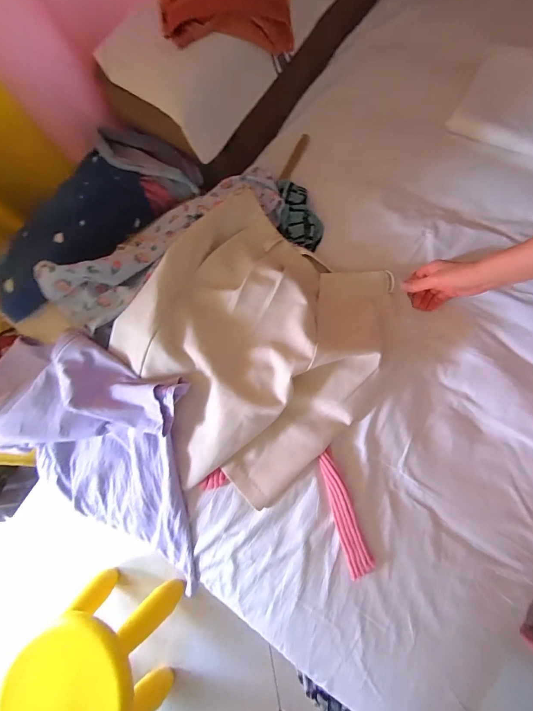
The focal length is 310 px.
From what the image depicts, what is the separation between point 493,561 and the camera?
1.465 ft

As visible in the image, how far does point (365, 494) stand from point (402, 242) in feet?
1.478

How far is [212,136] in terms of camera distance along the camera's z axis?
75.8cm

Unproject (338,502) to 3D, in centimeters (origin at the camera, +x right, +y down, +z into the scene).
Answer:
(10.7, 21.7, 46.6)

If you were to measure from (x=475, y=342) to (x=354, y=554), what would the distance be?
1.280ft

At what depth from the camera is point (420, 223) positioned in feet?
1.936

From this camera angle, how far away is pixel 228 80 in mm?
678

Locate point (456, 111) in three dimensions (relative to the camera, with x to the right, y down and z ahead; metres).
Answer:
(0.388, -0.499, 0.627)

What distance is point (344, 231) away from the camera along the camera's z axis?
1.943 feet

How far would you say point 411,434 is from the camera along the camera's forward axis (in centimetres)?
49.4

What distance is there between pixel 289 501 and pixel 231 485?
9.3 centimetres

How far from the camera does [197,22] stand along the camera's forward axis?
1.622 feet

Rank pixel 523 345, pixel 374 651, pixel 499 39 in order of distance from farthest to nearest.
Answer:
pixel 499 39
pixel 523 345
pixel 374 651

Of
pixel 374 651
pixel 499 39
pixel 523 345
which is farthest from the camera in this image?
pixel 499 39

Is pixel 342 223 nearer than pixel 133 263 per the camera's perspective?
No

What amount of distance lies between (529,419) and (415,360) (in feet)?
0.622

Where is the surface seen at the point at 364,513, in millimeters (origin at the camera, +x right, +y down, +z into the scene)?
(147, 236, 469)

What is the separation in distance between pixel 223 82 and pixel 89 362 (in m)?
0.664

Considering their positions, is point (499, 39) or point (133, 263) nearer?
point (133, 263)

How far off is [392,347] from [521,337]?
0.742 feet

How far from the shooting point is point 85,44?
22.14 inches

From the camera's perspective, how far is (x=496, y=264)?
0.434 metres

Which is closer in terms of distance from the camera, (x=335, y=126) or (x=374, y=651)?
(x=374, y=651)
